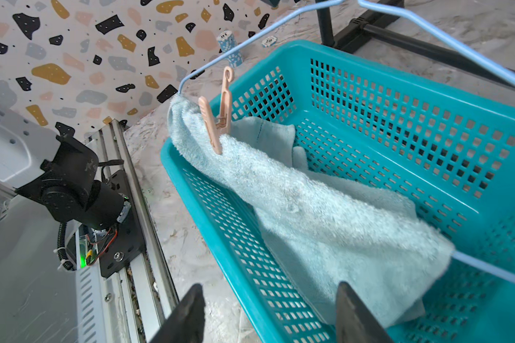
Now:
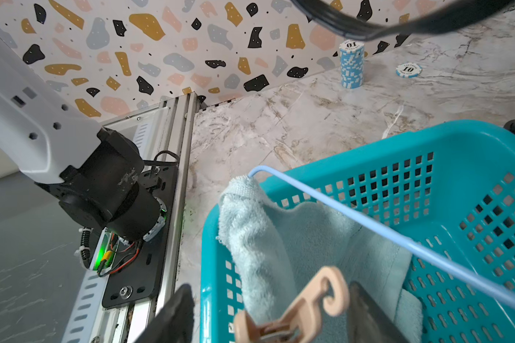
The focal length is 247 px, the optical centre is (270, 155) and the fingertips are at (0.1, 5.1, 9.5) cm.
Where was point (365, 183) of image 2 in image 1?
[250, 98]
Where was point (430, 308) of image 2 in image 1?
[312, 151]
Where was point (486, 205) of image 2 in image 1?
[319, 85]
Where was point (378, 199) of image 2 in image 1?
[263, 107]
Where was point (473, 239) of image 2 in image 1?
[326, 110]
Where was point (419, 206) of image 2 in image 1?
[288, 104]
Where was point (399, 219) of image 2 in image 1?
[282, 117]
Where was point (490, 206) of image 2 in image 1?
[322, 85]
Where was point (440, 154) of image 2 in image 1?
[281, 66]
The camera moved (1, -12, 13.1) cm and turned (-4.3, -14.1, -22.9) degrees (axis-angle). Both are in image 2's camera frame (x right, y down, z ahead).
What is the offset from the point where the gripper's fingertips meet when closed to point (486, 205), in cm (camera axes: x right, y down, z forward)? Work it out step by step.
In image 1: (319, 85)
Lens distortion: small, but non-square pixels can throw off triangulation
Estimated depth ≈ 21.3 cm
Right of the camera ≈ 18.8 cm
Down from the camera ≈ 4.0 cm
From the fingertips = (right, down, depth) - fingertips = (18.8, 4.0, 21.3) - (0.1, 5.1, 9.5) = (18.7, -1.1, 11.8) cm
Would the fingertips close on that exact spot? no
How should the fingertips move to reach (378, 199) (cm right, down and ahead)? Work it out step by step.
In image 1: (263, 107)
Lens distortion: small, but non-square pixels can throw off triangulation
Estimated depth ≈ 24.3 cm
Right of the camera ≈ 10.6 cm
Down from the camera ≈ 4.1 cm
From the fingertips = (right, down, depth) - fingertips = (10.6, 4.1, 24.3) - (0.1, 5.1, 9.5) = (10.5, -1.0, 14.8) cm
Would the fingertips close on that exact spot? no
